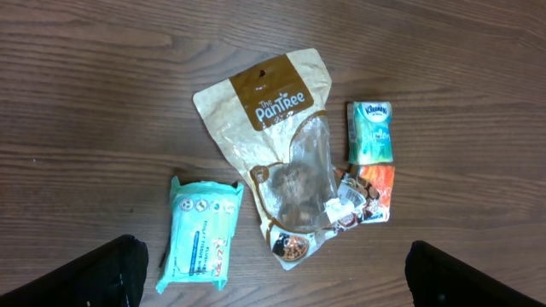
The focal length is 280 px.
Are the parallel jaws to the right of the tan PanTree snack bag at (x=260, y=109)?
Yes.
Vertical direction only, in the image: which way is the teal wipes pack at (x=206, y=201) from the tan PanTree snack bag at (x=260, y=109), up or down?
down
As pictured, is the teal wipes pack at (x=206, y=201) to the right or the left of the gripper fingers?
left
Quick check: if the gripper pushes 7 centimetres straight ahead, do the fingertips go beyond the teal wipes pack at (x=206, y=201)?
No.
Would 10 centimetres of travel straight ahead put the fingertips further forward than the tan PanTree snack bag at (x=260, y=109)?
No.
